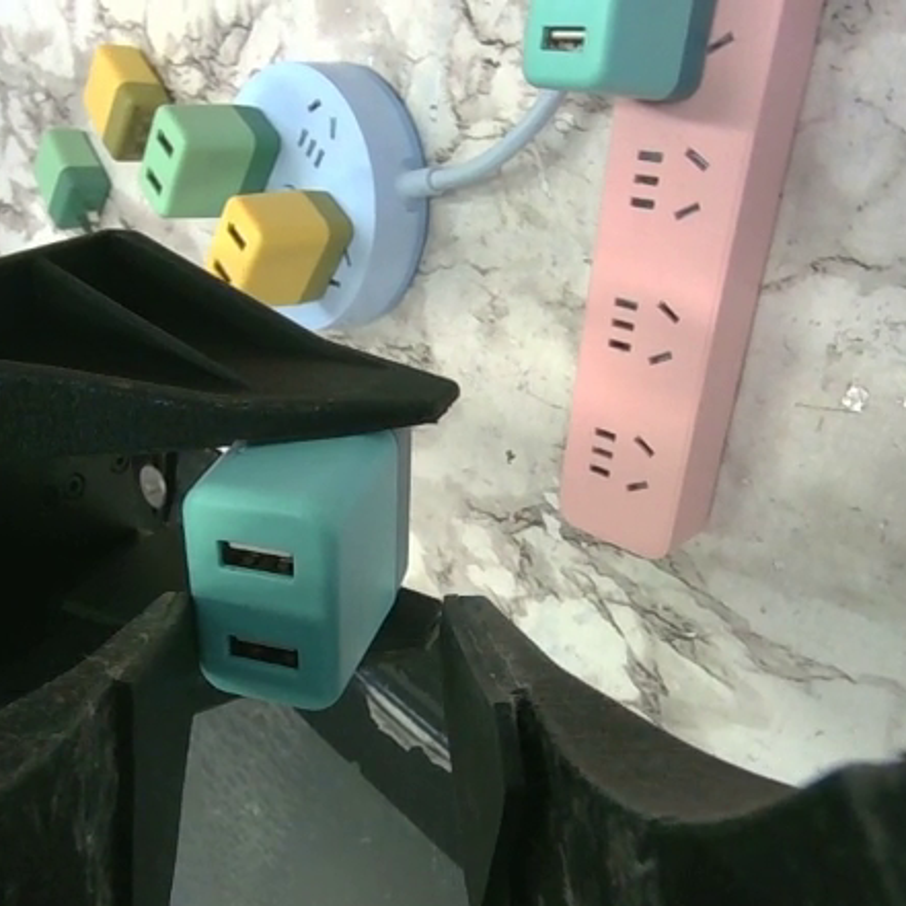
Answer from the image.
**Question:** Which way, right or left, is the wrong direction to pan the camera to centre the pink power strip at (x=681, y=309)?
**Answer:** Left

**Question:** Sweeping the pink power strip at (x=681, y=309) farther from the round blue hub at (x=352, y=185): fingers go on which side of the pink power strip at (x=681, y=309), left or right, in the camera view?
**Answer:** Left

